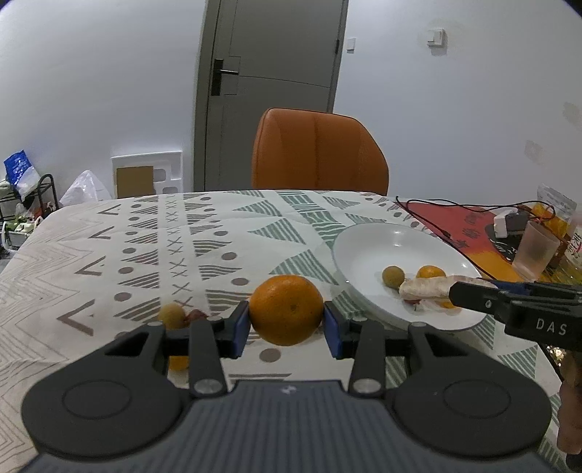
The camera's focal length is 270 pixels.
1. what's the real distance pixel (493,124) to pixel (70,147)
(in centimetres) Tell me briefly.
The straight-line distance between pixel (493,124) and pixel (70,147) is 211.7 centimetres.
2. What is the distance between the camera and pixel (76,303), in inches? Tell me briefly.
Along the camera's viewing axis, pixel (76,303) is 8.1 inches out.
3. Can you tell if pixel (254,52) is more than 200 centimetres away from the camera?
no
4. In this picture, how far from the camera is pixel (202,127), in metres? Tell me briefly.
From where the picture was taken, pixel (202,127) is about 1.457 metres away.
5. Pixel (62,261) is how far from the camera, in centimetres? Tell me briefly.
Seen from the camera, pixel (62,261) lies at a depth of 25.8 centimetres.
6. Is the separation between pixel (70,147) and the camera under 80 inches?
yes
